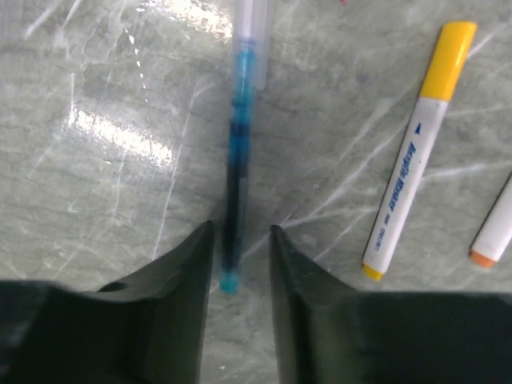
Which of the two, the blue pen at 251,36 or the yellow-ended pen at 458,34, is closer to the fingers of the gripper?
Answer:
the blue pen
